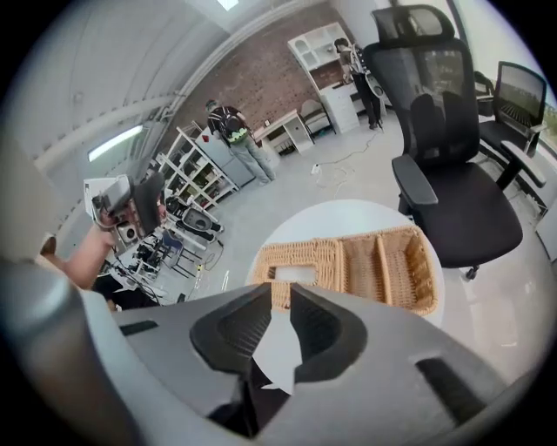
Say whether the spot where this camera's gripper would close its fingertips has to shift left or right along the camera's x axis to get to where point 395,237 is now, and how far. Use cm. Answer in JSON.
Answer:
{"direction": "right", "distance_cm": 20.2}

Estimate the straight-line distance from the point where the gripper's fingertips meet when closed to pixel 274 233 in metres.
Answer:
0.38

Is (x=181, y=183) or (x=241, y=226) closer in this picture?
(x=241, y=226)

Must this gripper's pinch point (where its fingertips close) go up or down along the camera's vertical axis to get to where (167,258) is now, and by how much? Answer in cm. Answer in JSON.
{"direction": "down", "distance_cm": 108.2}

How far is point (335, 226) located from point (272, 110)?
9.934ft

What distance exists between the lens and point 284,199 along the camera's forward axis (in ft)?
5.88

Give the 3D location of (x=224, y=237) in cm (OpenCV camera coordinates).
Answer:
(-100.5, 31.1, 216.0)

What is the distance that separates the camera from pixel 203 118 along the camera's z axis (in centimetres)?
234.1

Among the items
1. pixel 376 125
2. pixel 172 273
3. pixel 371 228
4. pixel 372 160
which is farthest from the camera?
pixel 172 273

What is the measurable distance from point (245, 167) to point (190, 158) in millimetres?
1730

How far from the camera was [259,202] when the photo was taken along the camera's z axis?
7.008ft

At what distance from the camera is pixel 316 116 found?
2036 millimetres

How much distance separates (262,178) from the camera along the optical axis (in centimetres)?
229.6

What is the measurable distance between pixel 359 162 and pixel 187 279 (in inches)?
128.87

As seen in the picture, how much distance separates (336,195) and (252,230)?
115.8cm

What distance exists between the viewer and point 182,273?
2.18m

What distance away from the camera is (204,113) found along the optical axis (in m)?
2.25

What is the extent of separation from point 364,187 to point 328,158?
0.85 meters

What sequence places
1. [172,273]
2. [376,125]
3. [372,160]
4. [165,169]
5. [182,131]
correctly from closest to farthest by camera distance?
[372,160], [376,125], [182,131], [172,273], [165,169]

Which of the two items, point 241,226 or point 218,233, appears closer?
point 241,226

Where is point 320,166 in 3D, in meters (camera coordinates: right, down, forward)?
(0.549, -0.747, 1.751)

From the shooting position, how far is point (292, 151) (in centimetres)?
273.9

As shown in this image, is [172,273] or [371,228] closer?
[371,228]

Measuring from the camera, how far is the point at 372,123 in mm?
1522

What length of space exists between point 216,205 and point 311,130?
299.9cm

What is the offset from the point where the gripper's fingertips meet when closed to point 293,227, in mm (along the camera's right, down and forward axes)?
(47, -25, 336)

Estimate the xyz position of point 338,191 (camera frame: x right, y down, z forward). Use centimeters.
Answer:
(59.0, -29.7, 130.4)
